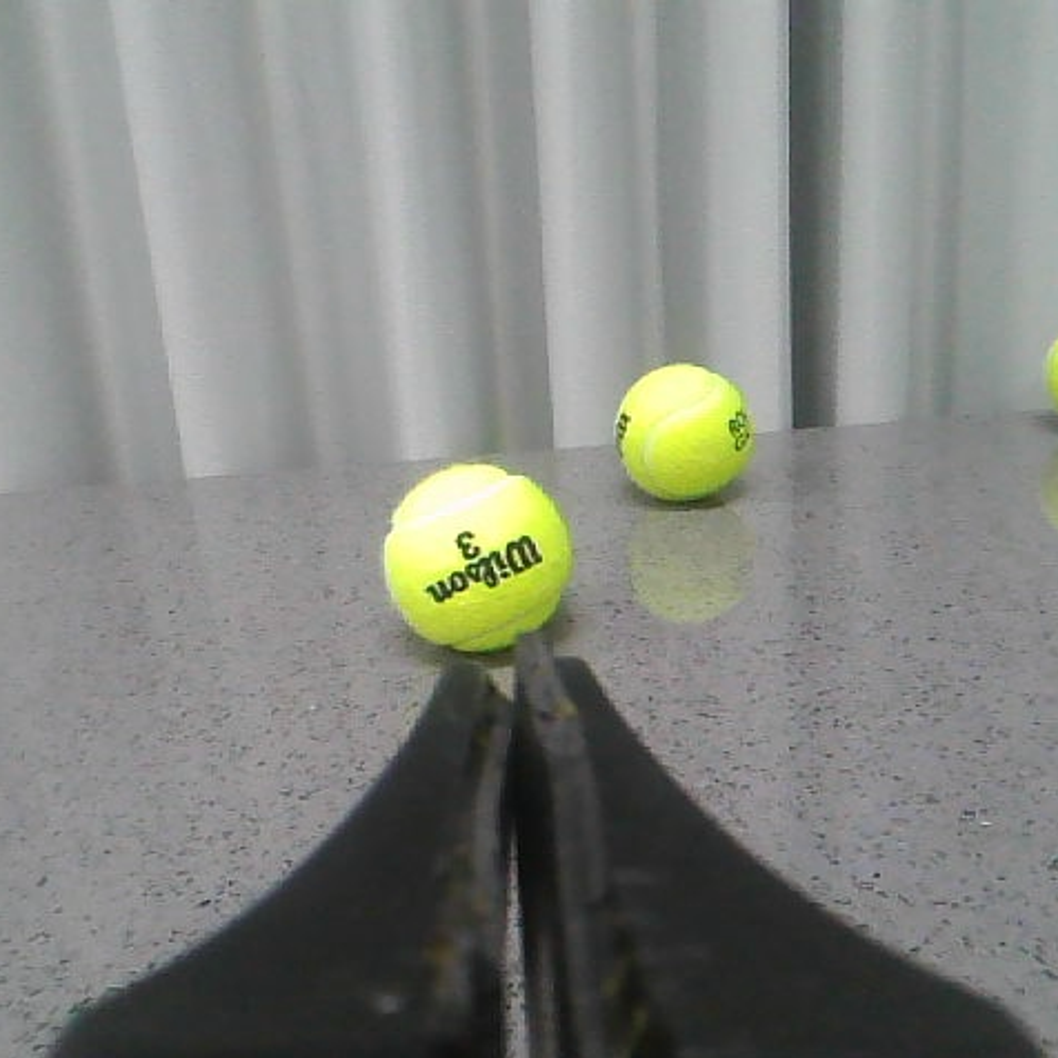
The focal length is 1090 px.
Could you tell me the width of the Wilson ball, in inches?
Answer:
Probably around 2.6 inches.
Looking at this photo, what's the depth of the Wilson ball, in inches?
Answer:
That's 14.6 inches.
